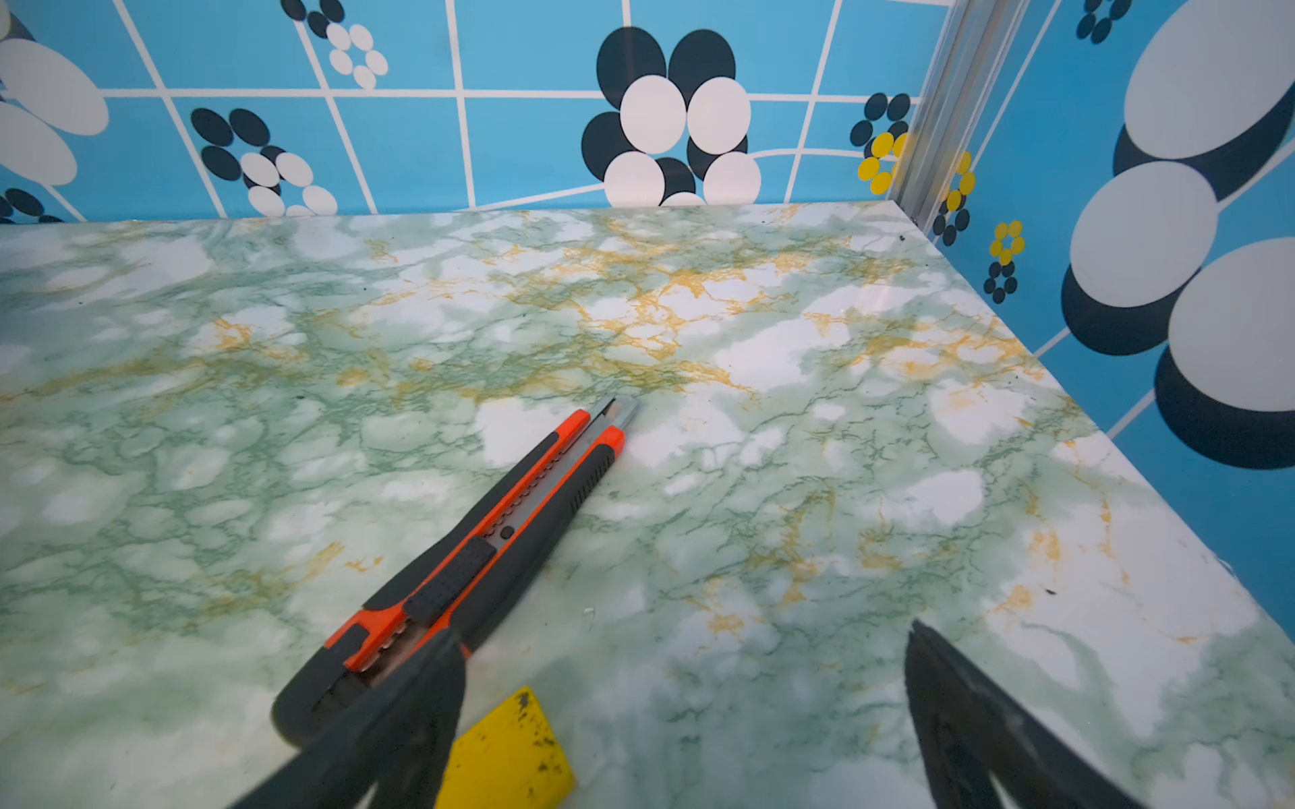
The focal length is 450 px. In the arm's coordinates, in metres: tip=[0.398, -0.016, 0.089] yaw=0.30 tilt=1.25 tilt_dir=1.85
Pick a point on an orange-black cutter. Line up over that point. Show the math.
Orange-black cutter: pixel (456, 591)
Going straight down, the gripper lands at: (668, 731)
Error right in the image ≈ -0.075 m
Error up in the image ≈ 0.035 m
Image right, in the arm's axes = (cos(yaw), sin(yaw)) = (cos(0.30), sin(0.30)) = (0.955, 0.296)
Image up, in the arm's axes = (-sin(yaw), cos(yaw)) = (-0.296, 0.955)
Move = error right × image right + error up × image up = -0.075 × (0.955, 0.296) + 0.035 × (-0.296, 0.955) = (-0.082, 0.011) m
Goal = tip + move = (0.398, -0.016) + (-0.082, 0.011) = (0.316, -0.005) m
Length of the move = √((-0.082)² + 0.011²) = 0.083 m
Lined up to begin with (within 0.02 m)? 0.083 ≥ 0.02, so no
